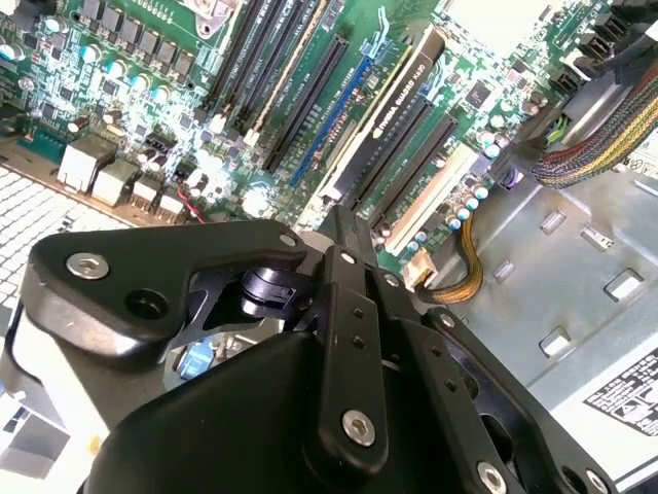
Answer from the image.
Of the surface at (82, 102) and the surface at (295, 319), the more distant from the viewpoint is the surface at (82, 102).
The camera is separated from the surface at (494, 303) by 0.236 m.
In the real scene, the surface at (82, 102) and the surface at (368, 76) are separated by 0.172 m, point to point.
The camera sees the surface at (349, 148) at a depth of 0.190 m.
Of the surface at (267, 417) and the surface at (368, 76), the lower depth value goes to the surface at (267, 417).
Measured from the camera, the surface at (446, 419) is 0.072 m away.
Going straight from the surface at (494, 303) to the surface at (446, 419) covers 0.181 m.
